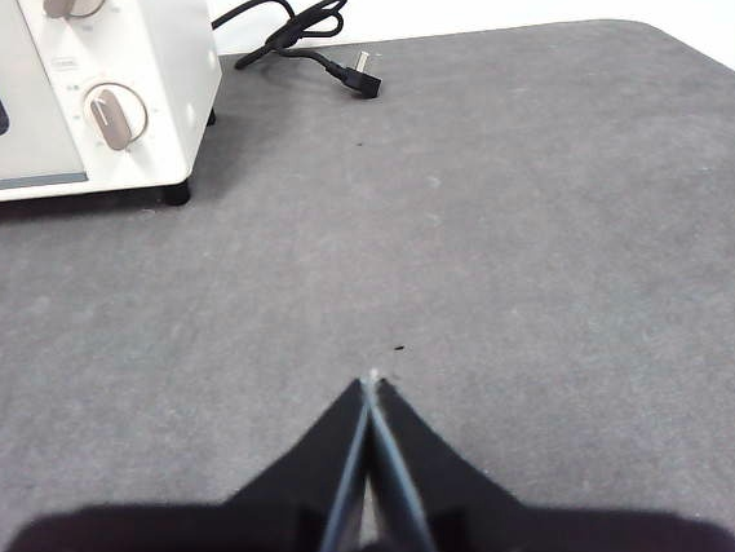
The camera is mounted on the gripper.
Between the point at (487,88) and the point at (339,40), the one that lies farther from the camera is the point at (339,40).
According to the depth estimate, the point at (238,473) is 24.2 centimetres from the camera.
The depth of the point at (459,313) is 31.3 centimetres.
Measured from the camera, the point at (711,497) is 22.2 centimetres away.
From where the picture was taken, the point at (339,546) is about 9.0 centimetres away.
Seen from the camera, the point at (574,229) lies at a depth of 36.9 centimetres.
